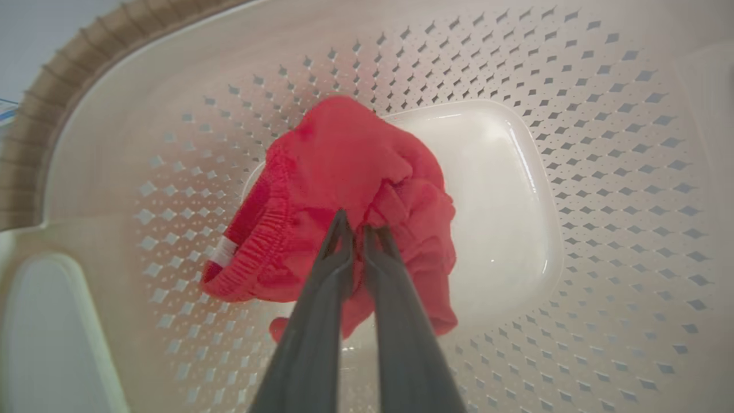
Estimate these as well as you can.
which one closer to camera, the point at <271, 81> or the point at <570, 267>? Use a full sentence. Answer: For the point at <271, 81> versus the point at <570, 267>, closer to the camera is the point at <271, 81>.
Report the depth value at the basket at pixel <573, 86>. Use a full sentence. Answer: The depth of the basket at pixel <573, 86> is 18.9 cm.
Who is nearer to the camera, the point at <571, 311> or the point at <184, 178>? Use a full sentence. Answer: The point at <571, 311> and the point at <184, 178> differ in depth, and the closer of them is the point at <184, 178>.
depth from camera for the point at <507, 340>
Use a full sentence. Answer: The point at <507, 340> has a depth from the camera of 21.7 cm.
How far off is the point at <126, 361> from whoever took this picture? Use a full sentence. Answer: By my estimate, the point at <126, 361> is 10.6 cm from the camera.
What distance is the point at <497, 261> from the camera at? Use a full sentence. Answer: The point at <497, 261> has a depth from the camera of 25.0 cm.
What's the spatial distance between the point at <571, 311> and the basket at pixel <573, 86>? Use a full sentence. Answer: The real-world distance between the point at <571, 311> and the basket at pixel <573, 86> is approximately 16.6 cm.
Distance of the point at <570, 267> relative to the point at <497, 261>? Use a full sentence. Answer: Taking depth into account, the point at <497, 261> and the point at <570, 267> are 5.9 cm apart.
